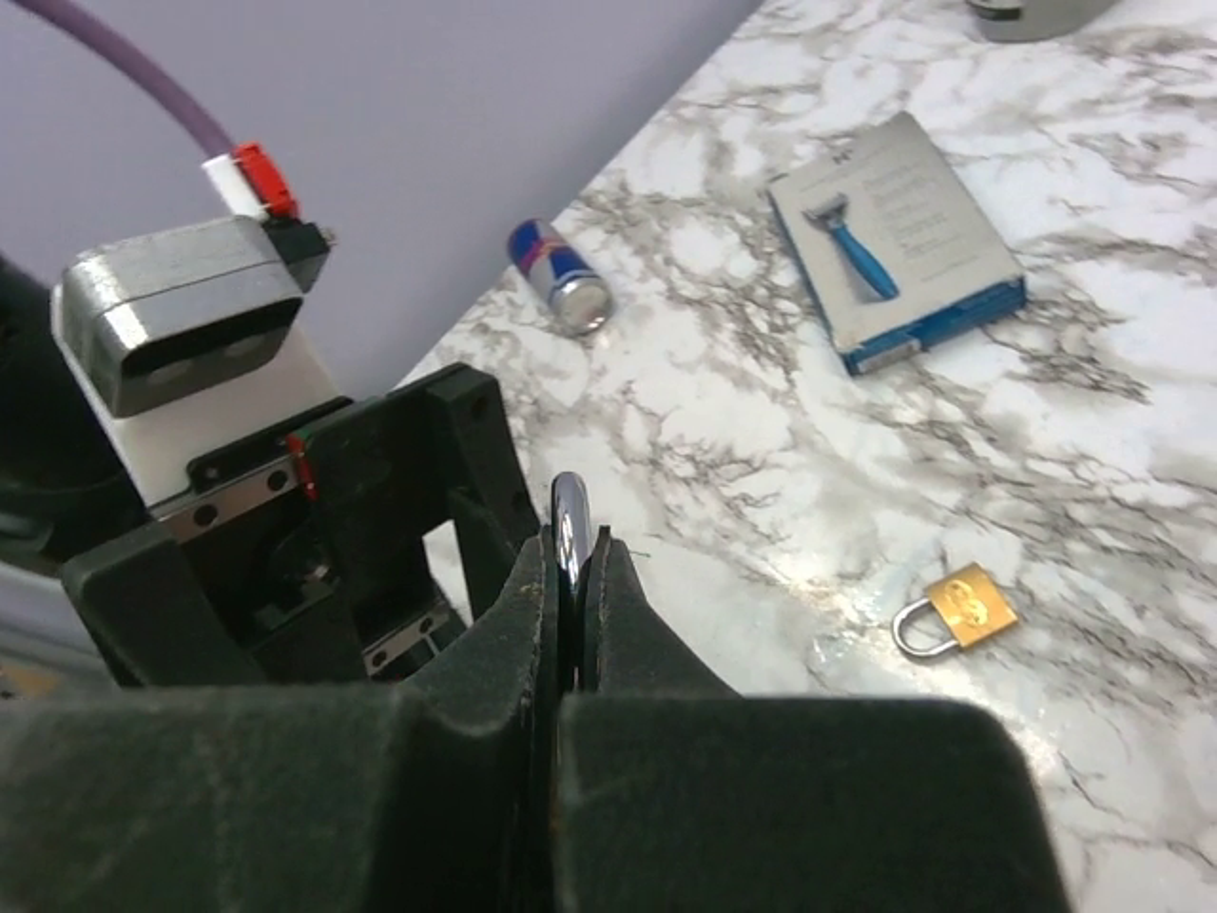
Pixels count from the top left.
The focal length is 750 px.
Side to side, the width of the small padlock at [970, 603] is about 1.4 inches.
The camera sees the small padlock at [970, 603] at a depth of 14.9 inches.
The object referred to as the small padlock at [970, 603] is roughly 2.3 inches long.
